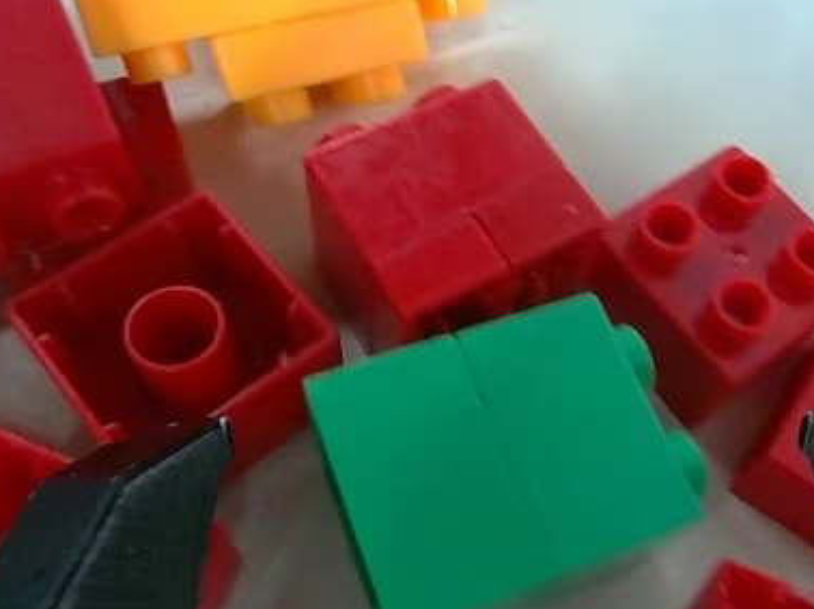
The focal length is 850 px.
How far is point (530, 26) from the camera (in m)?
0.164
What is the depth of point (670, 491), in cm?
9.9
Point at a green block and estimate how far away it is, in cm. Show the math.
Location: (504, 461)
Edges: (345, 515), (652, 413)
Size in pixels = sqrt((652 - 345)^2 + (515 - 413)^2) = 324 px
Actual size: about 3.8 cm
Depth = focal length * actual size / size in pixels = 850 * 3.8 / 324 = 10.0 cm
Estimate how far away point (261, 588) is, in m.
0.116
